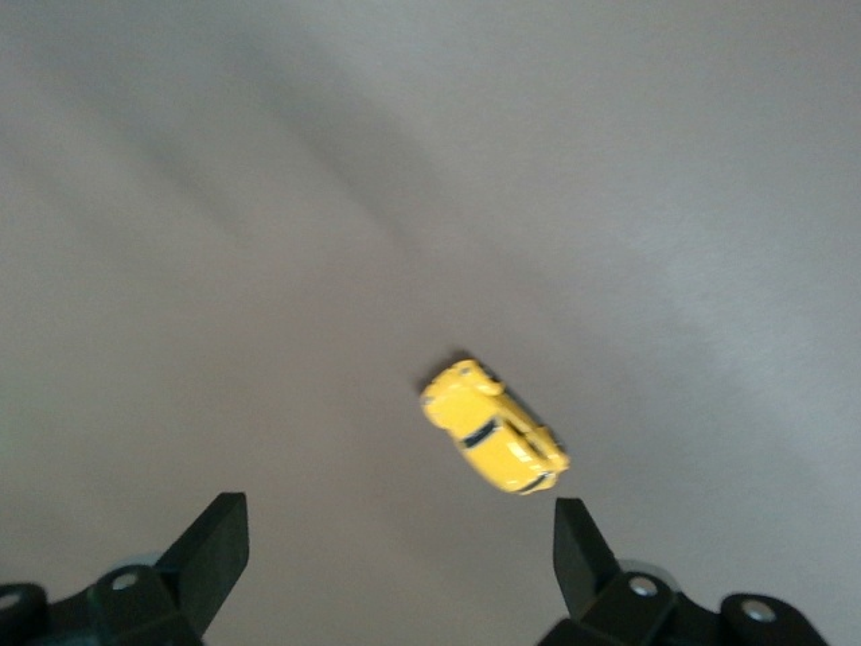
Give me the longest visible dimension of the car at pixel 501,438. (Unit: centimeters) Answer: Approximately 10.1 centimeters.
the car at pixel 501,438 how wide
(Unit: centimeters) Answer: 4.9 centimeters, roughly.
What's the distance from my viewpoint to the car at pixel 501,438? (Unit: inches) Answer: Maybe 12.4 inches.
